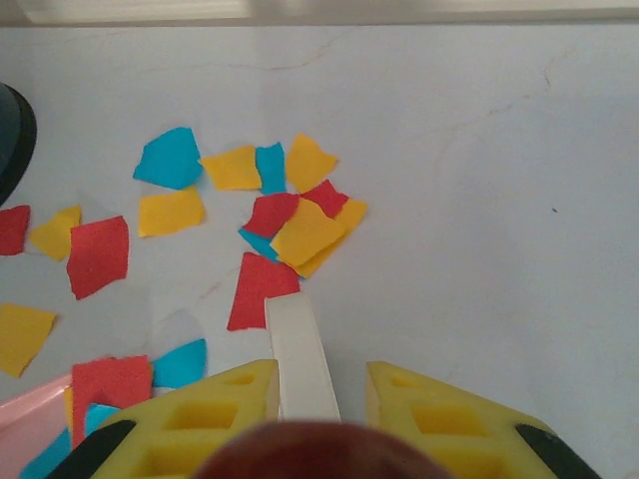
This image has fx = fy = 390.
Along the viewing direction, how far away is the spot at x=85, y=308?
A) 53.1 centimeters
B) 30.3 centimeters
-> B
What's the depth of the spot at x=311, y=252 in this frame?
A) 30.0 centimeters
B) 14.1 centimeters
C) 63.7 centimeters
-> A
Of the two, the spot at x=635, y=346 and the spot at x=34, y=62, which one is farther back?
A) the spot at x=635, y=346
B) the spot at x=34, y=62
-> B
How far does the spot at x=419, y=464 lie from the point of view of this shot?
A) 5.5 centimeters
B) 3.5 centimeters
-> A
Work out how far the spot at x=357, y=156 is from the camera's viewpoint.
A) 23.0 centimeters
B) 34.3 centimeters
-> B
Could you estimate how far the spot at x=150, y=37 is from the camera?
A) 25.8 centimeters
B) 44.4 centimeters
C) 76.5 centimeters
D) 14.9 centimeters
-> B
Any idea how far the spot at x=419, y=464 is from the spot at x=357, y=156?
A) 30.8 centimeters
B) 13.7 centimeters
C) 20.5 centimeters
D) 9.1 centimeters
-> A
